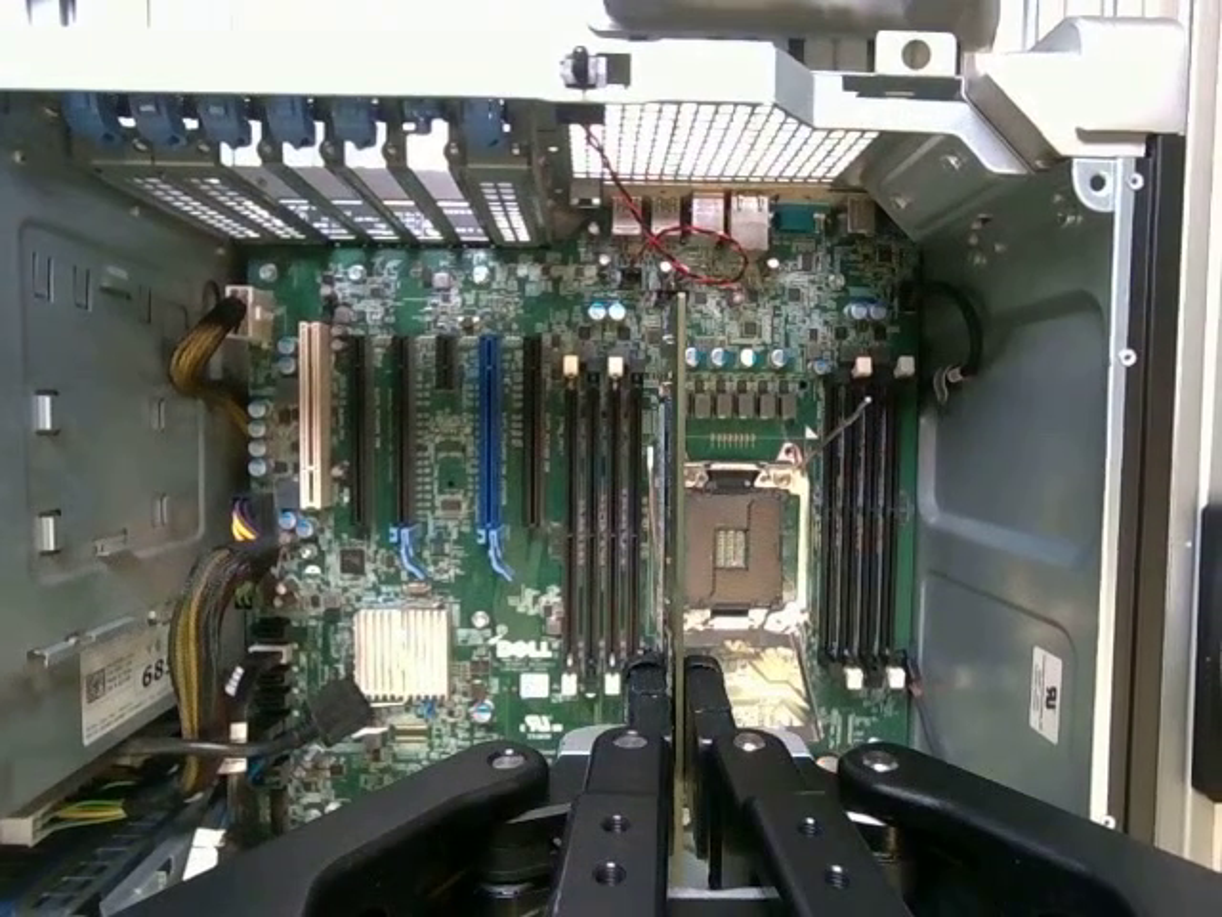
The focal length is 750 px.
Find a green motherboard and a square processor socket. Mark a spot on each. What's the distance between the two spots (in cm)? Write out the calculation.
Green motherboard: pixel (472, 568), depth ≈ 36.2 cm
Square processor socket: pixel (736, 574), depth ≈ 36.3 cm
Gap across the image ≈ 12.7 cm
Depth gap = 36.3 − 36.2 = 0.1 cm
Straight-line distance = √(gap across the image² + depth gap²) = √(12.7² + 0.1²) = 12.7 cm
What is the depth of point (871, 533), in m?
0.36
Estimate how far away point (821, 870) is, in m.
0.08
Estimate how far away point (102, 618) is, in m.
0.26
